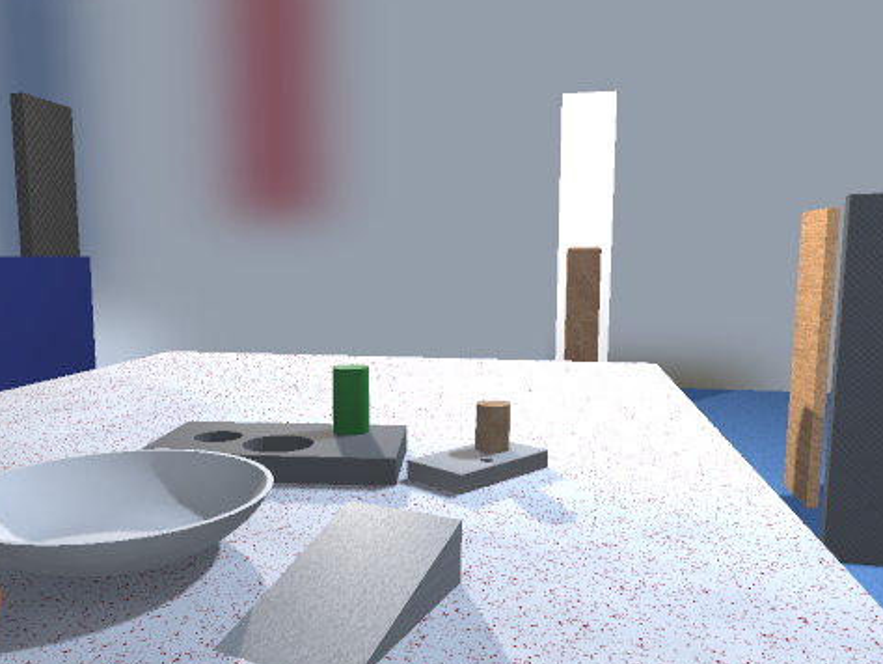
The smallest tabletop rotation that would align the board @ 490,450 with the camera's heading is 43°.
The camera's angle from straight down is 85°.
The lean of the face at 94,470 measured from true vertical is 39°.
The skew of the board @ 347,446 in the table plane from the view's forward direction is 88°.
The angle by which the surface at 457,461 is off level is 0°.
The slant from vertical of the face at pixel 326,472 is 0°.
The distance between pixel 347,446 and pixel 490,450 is 9.0 centimeters.
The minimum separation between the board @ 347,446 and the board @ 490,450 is 0.5 centimeters.
